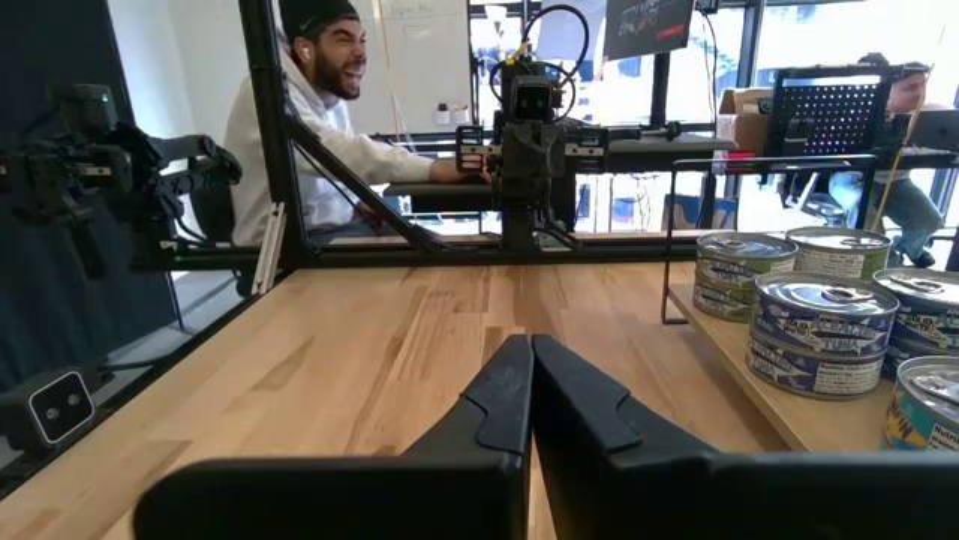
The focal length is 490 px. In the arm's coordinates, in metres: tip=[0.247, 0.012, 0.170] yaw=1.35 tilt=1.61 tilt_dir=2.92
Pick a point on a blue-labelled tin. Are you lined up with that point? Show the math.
Blue-labelled tin: pixel (824, 314)
Where the gripper would land if lowered straight down: below the image
Error right in the image ≈ 0.204 m
Error up in the image ≈ 0.190 m
Image right, in the arm's axes = (cos(yaw), sin(yaw)) = (cos(1.35), sin(1.35)) = (0.219, 0.976)
Image up, in the arm's axes = (-sin(yaw), cos(yaw)) = (-0.976, 0.219)
Move = error right × image right + error up × image up = 0.204 × (0.219, 0.976) + 0.190 × (-0.976, 0.219) = (-0.141, 0.241) m
Target = tip + move = (0.247, 0.012) + (-0.141, 0.241) = (0.106, 0.253) m
Distance to move = √((-0.141)² + 0.241²) = 0.279 m
Lined up (within 0.02 m)? 0.279 ≥ 0.02, so no
